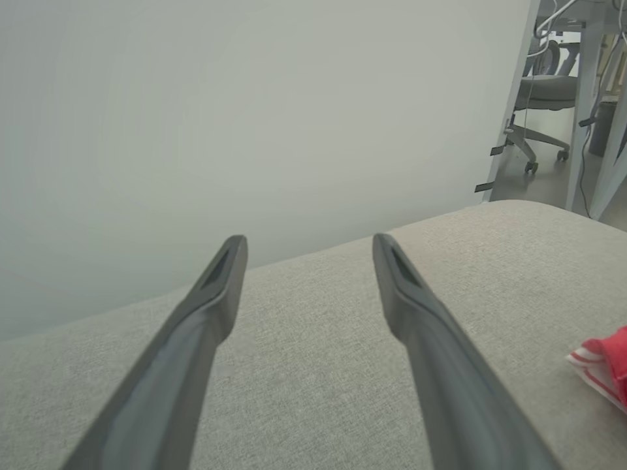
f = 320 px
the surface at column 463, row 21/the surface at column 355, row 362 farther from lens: the surface at column 463, row 21
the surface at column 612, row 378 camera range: 226 millimetres
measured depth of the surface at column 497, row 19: 606 millimetres
